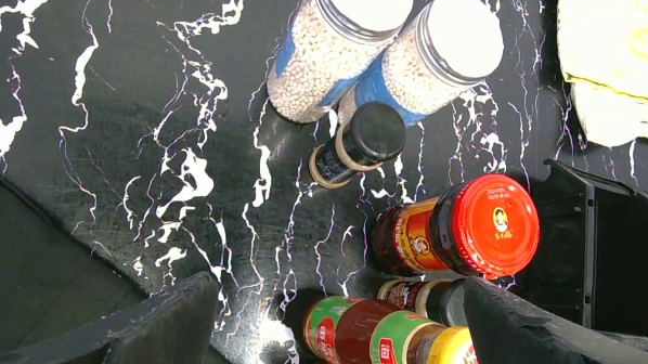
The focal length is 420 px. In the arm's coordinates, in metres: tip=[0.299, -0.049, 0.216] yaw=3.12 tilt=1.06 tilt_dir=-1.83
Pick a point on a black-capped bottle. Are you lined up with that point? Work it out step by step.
Black-capped bottle: pixel (358, 144)
Going straight down, the gripper lands at: (246, 288)
Offset right in the image ≈ 0.050 m
Offset up in the image ≈ 0.092 m
Image right, in the arm's axes = (cos(yaw), sin(yaw)) = (cos(3.12), sin(3.12)) = (-1.000, 0.022)
Image up, in the arm's axes = (-sin(yaw), cos(yaw)) = (-0.022, -1.000)
Move = offset right × image right + offset up × image up = 0.050 × (-1.000, 0.022) + 0.092 × (-0.022, -1.000) = (-0.052, -0.091) m
Target = tip + move = (0.299, -0.049) + (-0.052, -0.091) = (0.247, -0.140) m
Length of the move = √((-0.052)² + (-0.091)²) = 0.105 m
Lined up (within 0.02 m)? 0.105 ≥ 0.02, so no
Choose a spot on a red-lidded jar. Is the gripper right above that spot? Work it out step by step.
Red-lidded jar: pixel (466, 231)
Going straight down, the gripper lands at: (246, 288)
Offset right in the image ≈ 0.110 m
Offset up in the image ≈ 0.035 m
Image right, in the arm's axes = (cos(yaw), sin(yaw)) = (cos(3.12), sin(3.12)) = (-1.000, 0.022)
Image up, in the arm's axes = (-sin(yaw), cos(yaw)) = (-0.022, -1.000)
Move = offset right × image right + offset up × image up = 0.110 × (-1.000, 0.022) + 0.035 × (-0.022, -1.000) = (-0.111, -0.033) m
Target = tip + move = (0.299, -0.049) + (-0.111, -0.033) = (0.188, -0.082) m
Length of the move = √((-0.111)² + (-0.033)²) = 0.116 m
Lined up (within 0.02 m)? 0.116 ≥ 0.02, so no
